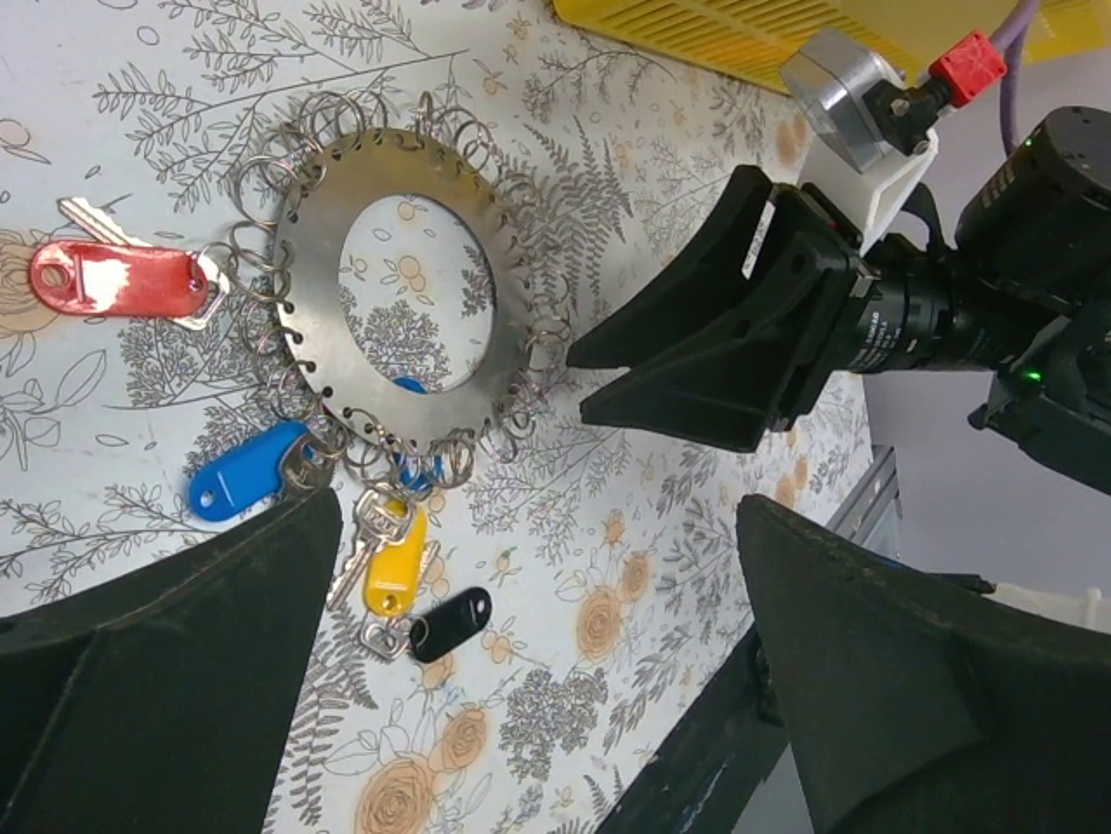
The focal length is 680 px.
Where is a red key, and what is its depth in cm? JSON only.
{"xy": [78, 277], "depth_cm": 20.2}
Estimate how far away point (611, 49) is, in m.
0.402
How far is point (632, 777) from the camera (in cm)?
41.1
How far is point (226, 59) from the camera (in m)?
0.236
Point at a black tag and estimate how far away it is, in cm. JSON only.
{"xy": [438, 633], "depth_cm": 29.8}
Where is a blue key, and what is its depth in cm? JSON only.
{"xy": [245, 473], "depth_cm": 23.4}
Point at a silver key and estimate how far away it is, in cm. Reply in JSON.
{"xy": [78, 209], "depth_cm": 20.3}
